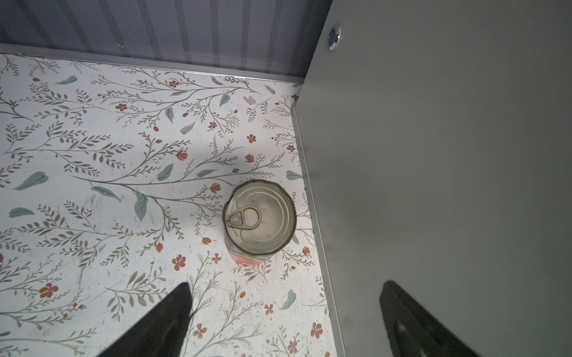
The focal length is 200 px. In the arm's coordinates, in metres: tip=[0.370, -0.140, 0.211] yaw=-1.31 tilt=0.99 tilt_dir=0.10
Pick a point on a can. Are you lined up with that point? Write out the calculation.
Can: at (259, 212)
Going straight down, the gripper lands at: (250, 297)
Gap right in the image ≈ -0.004 m
Gap up in the image ≈ 0.069 m
Image right, in the arm's axes = (cos(yaw), sin(yaw)) = (cos(-1.31), sin(-1.31)) = (0.258, -0.966)
Image up, in the arm's axes = (-sin(yaw), cos(yaw)) = (0.966, 0.258)
Move = gap right × image right + gap up × image up = -0.004 × (0.258, -0.966) + 0.069 × (0.966, 0.258) = (0.066, 0.022) m
Target = tip + move = (0.370, -0.140) + (0.066, 0.022) = (0.436, -0.118) m
Distance to move = √(0.066² + 0.022²) = 0.070 m
Lined up (within 0.02 m)? 0.070 ≥ 0.02, so no
